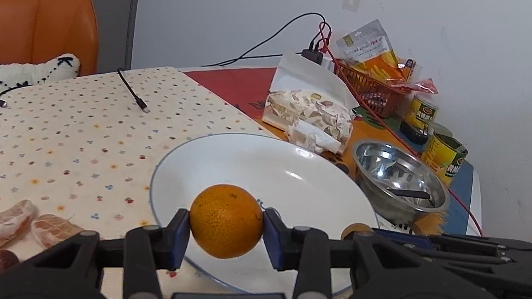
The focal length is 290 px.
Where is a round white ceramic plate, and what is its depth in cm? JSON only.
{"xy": [309, 191], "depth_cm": 29.8}
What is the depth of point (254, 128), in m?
0.417
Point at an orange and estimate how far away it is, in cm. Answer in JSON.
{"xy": [226, 216], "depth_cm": 13.7}
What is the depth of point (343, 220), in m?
0.261
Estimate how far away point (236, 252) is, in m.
0.138
